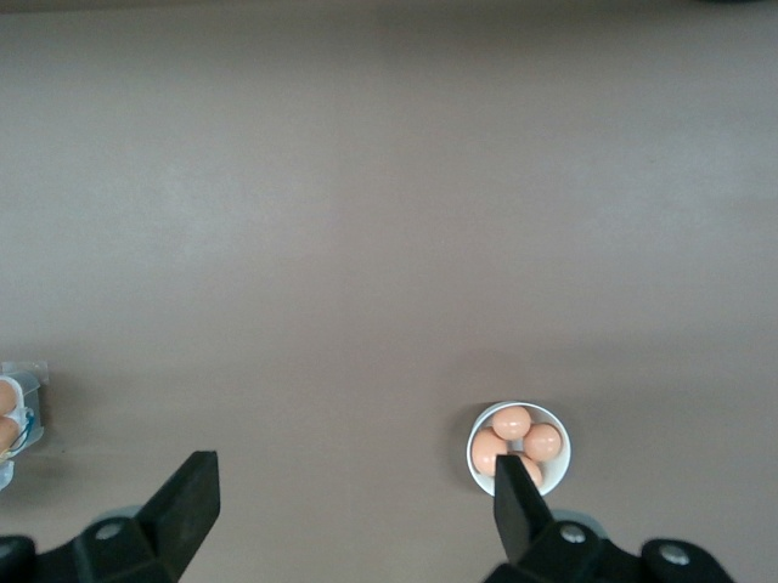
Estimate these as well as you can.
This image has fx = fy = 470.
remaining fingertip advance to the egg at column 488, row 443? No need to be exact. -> 36 centimeters ahead.
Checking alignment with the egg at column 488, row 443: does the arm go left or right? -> The egg at column 488, row 443? right.
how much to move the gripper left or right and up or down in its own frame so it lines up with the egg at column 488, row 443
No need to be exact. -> Move the gripper 12 centimeters right and 16 centimeters down.
